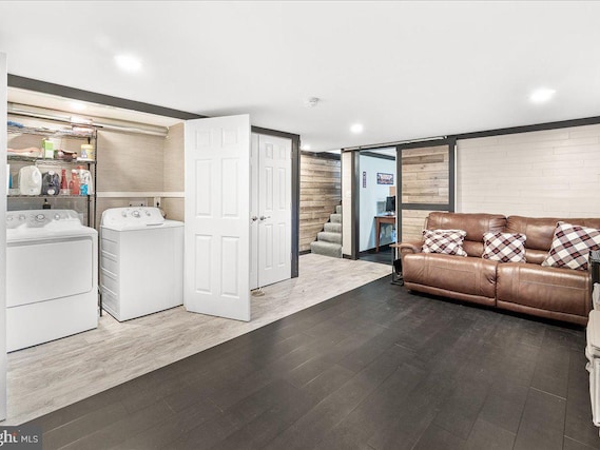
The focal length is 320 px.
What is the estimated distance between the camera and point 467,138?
15.2ft

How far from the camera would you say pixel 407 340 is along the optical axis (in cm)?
276

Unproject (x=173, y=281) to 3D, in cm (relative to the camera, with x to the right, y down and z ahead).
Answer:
(-140, 63, 362)

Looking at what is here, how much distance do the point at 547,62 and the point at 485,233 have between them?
7.64ft

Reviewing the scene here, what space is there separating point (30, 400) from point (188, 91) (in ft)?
8.28

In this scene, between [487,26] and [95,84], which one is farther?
[95,84]

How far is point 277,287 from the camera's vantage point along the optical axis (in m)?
4.49

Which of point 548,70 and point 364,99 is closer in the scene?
point 548,70

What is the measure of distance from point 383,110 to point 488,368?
102 inches

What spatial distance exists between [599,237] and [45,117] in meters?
5.63

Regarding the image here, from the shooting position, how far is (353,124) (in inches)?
164

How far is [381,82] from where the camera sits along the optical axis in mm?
2635

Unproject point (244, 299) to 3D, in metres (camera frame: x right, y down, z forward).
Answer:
(-0.56, 0.76, 3.27)

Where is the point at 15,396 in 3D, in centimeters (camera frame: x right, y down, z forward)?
(-177, 107, 205)

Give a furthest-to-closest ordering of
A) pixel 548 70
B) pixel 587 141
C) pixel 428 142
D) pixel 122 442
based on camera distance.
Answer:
pixel 428 142 > pixel 587 141 > pixel 548 70 > pixel 122 442

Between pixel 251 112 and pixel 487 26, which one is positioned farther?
pixel 251 112

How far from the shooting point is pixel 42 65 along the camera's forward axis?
237 cm

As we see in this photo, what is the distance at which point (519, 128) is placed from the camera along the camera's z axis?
417 cm

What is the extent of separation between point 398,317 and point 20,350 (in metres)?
3.32

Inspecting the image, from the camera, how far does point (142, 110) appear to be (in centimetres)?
325

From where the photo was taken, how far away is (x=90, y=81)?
8.72ft

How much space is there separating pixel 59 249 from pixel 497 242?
179 inches

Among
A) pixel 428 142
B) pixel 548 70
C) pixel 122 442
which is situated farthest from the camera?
pixel 428 142
